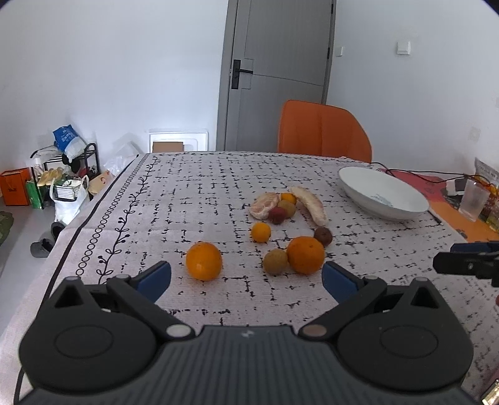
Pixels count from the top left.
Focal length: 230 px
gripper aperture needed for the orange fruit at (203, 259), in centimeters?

3.4 centimeters.

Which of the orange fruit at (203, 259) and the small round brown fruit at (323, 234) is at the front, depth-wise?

The orange fruit.

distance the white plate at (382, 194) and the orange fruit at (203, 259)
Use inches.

16.5 inches.

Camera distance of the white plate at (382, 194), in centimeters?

44.8 centimeters.

